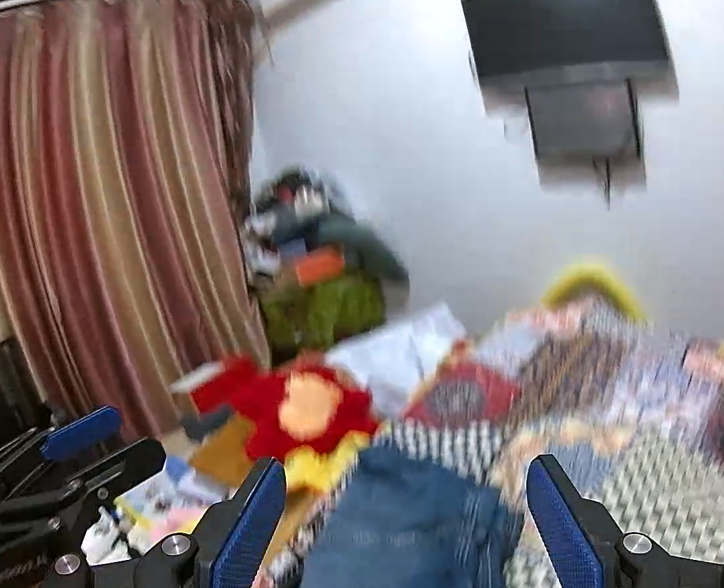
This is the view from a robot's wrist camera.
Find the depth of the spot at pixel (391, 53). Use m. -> 1.67 m
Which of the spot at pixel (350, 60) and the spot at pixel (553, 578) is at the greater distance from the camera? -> the spot at pixel (350, 60)
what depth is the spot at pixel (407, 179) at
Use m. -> 1.84 m
